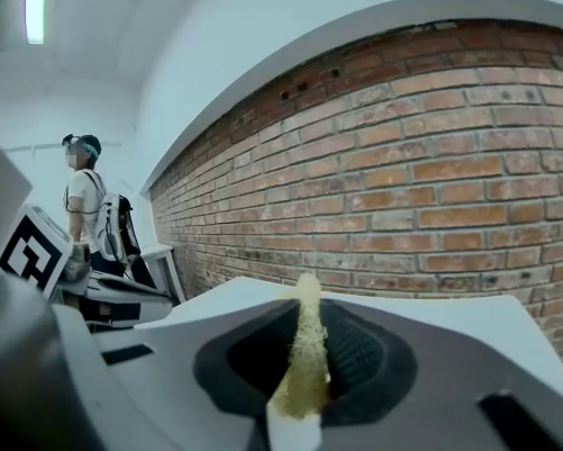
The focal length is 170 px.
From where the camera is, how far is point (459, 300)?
21.3 centimetres

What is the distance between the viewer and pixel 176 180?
120.2 cm

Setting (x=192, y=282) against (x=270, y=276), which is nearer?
(x=270, y=276)

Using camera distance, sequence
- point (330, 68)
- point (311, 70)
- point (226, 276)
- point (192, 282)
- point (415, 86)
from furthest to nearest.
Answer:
point (192, 282) → point (226, 276) → point (311, 70) → point (330, 68) → point (415, 86)

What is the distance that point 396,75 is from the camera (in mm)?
280

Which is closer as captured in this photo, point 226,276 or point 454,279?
point 454,279

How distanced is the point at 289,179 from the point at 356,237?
286 mm

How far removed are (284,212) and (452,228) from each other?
498mm

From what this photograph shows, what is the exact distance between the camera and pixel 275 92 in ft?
1.712

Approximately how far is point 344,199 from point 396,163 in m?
0.168

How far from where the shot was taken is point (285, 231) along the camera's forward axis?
60.0 centimetres

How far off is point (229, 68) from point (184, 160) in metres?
0.771

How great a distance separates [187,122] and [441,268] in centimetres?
111.0

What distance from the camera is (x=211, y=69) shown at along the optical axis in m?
0.527

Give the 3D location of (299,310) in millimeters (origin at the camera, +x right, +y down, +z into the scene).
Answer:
(11, 57, 108)

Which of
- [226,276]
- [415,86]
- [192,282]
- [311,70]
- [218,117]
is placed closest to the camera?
[415,86]

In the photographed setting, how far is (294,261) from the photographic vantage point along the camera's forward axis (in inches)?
23.65

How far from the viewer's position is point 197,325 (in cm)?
7.3

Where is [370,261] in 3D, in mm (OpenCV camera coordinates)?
(244, 104, 428)

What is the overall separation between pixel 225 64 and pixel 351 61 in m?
0.446

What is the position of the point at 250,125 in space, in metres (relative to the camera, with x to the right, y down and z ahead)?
(-0.138, -0.400, 0.628)

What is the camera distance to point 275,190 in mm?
597

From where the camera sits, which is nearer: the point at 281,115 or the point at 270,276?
the point at 281,115
